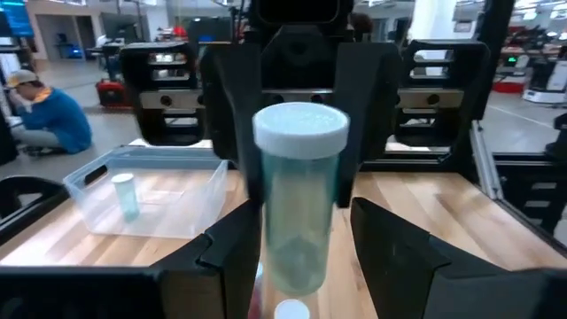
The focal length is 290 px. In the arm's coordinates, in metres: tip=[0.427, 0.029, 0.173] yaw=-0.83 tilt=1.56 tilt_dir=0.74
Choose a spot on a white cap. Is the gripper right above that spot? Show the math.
White cap: pixel (301, 131)
Going straight down, the gripper lands at: (311, 211)
Offset right in the picture ≈ -0.006 m
Offset up in the picture ≈ -0.018 m, ignoring height (the point only appears above the landing spot because of the viewpoint)
Picture right, in the arm's axes = (cos(yaw), sin(yaw)) = (cos(-0.83), sin(-0.83)) = (0.675, -0.738)
Picture up, in the arm's axes = (-sin(yaw), cos(yaw)) = (0.738, 0.675)
Move = offset right × picture right + offset up × picture up = -0.006 × (0.675, -0.738) + (-0.018) × (0.738, 0.675) = (-0.017, -0.008) m
Goal = tip + move = (0.427, 0.029) + (-0.017, -0.008) = (0.410, 0.021) m
Length of the move = √((-0.017)² + (-0.008)²) = 0.019 m
Lined up (within 0.02 m)? 0.019 < 0.02, so yes
